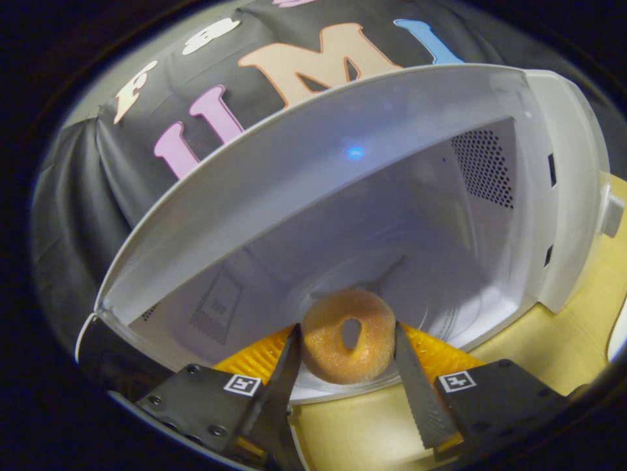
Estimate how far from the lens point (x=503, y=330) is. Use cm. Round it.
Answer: Close to 13 cm.
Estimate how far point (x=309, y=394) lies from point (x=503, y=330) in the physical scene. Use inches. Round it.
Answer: Looks like 9 in.
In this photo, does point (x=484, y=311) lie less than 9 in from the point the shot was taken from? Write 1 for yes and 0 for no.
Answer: 1
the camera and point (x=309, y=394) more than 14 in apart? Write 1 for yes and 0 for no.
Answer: 0
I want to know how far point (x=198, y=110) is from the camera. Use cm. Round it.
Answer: About 41 cm from the camera.
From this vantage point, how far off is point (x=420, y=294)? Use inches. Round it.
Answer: Its depth is about 8 in.
